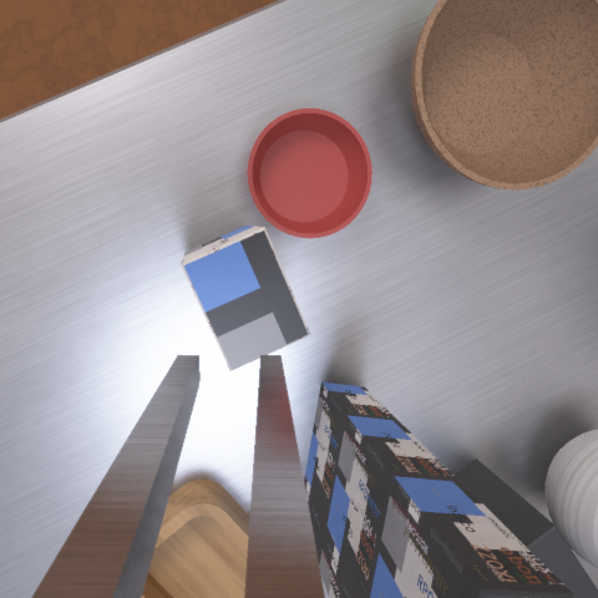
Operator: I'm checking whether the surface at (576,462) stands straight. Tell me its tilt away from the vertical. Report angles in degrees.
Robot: about 2°
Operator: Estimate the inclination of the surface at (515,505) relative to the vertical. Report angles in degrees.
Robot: about 0°
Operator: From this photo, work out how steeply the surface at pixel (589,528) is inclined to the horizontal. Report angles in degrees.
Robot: about 64°
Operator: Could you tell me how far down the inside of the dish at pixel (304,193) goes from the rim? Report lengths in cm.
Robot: about 1.3 centimeters
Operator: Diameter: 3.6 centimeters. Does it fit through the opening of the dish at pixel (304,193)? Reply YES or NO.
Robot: YES
